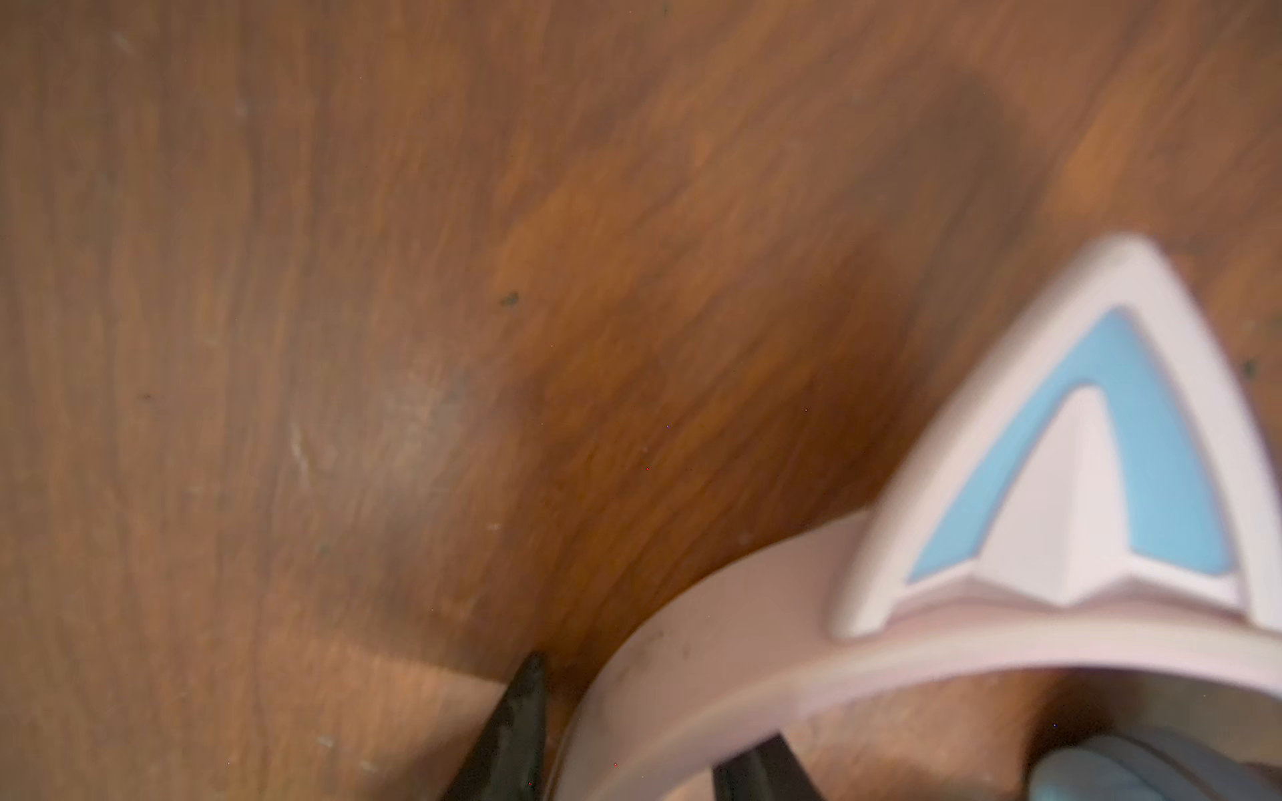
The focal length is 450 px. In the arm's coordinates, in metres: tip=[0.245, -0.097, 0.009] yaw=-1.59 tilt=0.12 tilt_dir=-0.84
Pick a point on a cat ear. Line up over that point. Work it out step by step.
Cat ear: at (1084, 482)
Spot straight below the gripper: (626, 672)
Offset right in the picture ≈ 0.053 m
Offset up in the picture ≈ 0.055 m
Picture right, in the arm's axes = (cos(yaw), sin(yaw)) = (cos(-1.59), sin(-1.59)) = (-0.019, -1.000)
Picture up, in the arm's axes = (-sin(yaw), cos(yaw)) = (1.000, -0.019)
Move = offset right * picture right + offset up * picture up = 0.053 * (-0.019, -1.000) + 0.055 * (1.000, -0.019) = (0.054, -0.054) m
Target = tip + move = (0.245, -0.097) + (0.054, -0.054) = (0.299, -0.151) m
Distance to move = sqrt(0.054^2 + (-0.054)^2) = 0.076 m
Lined up to begin with (within 0.02 m)? 0.076 >= 0.02, so no
